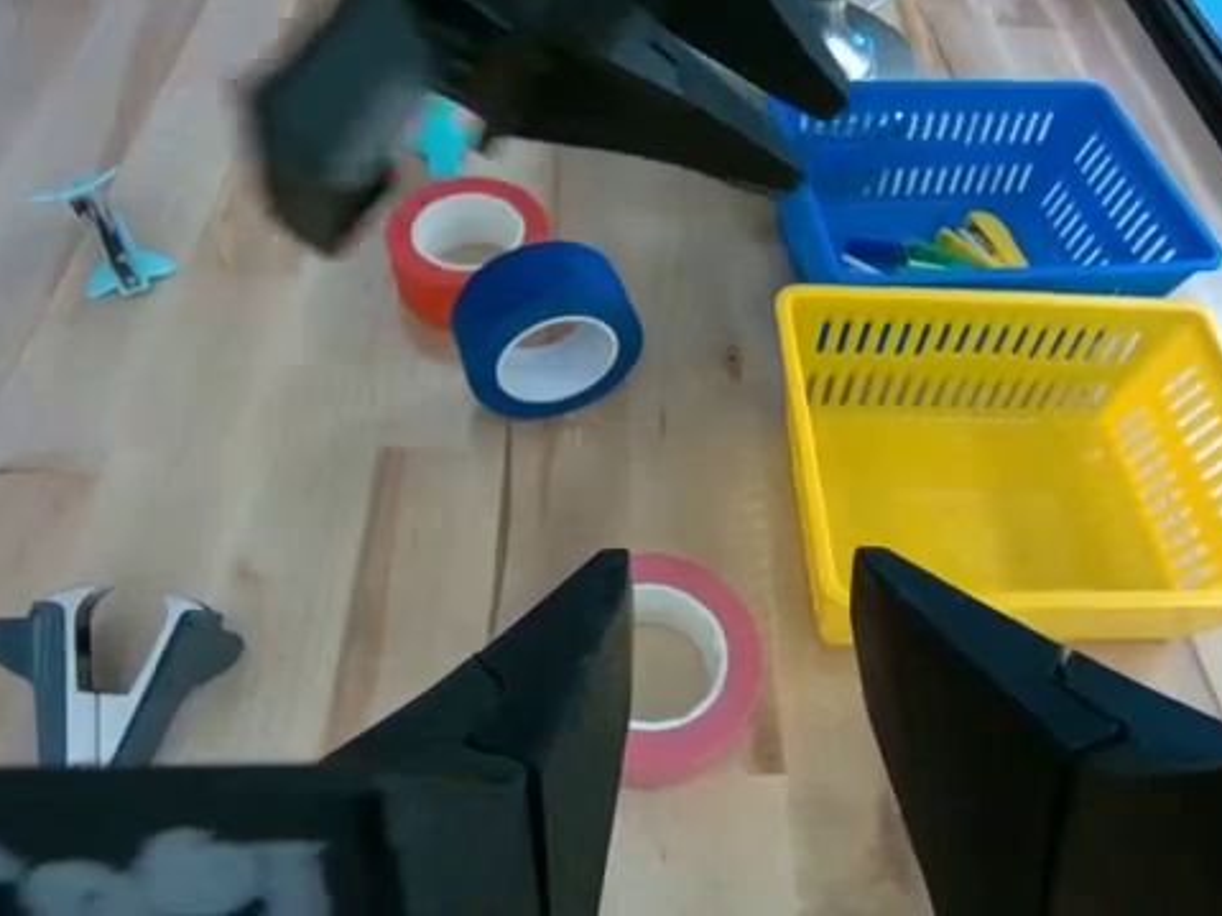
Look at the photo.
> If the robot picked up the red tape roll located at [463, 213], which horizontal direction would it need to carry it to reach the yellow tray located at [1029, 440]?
Right.
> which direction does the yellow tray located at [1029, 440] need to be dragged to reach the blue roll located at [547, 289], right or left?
Left.
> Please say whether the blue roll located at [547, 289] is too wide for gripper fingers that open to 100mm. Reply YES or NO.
NO.
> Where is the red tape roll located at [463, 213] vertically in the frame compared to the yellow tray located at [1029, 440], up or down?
Up.
